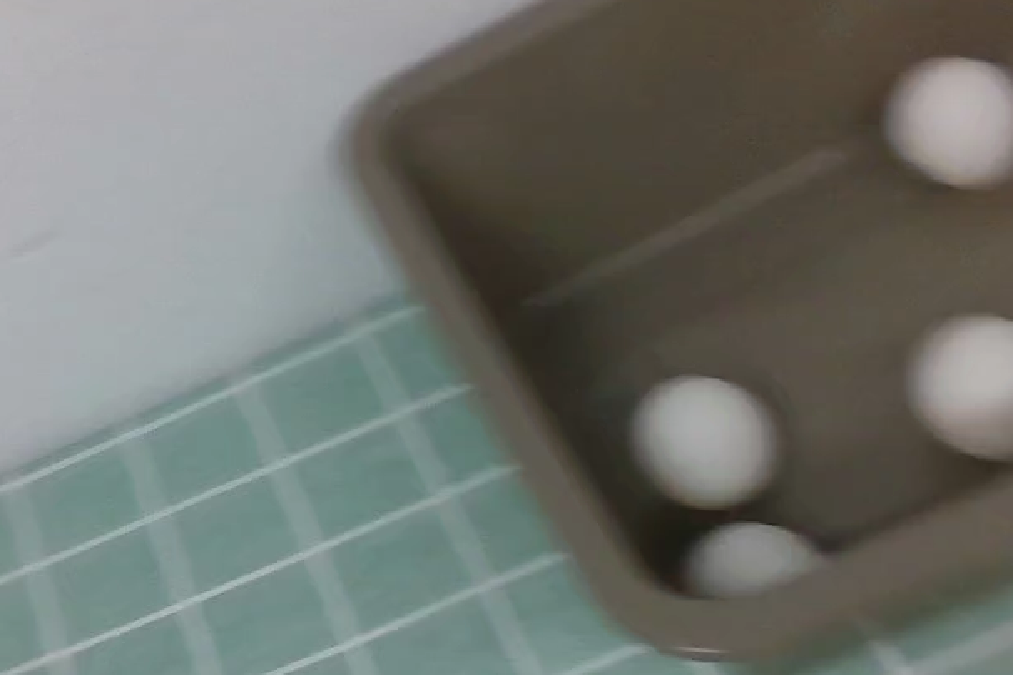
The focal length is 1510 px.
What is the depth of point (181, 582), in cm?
50.2
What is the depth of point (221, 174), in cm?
48.3
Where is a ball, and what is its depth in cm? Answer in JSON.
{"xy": [962, 121], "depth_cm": 47.3}
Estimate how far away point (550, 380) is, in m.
0.499
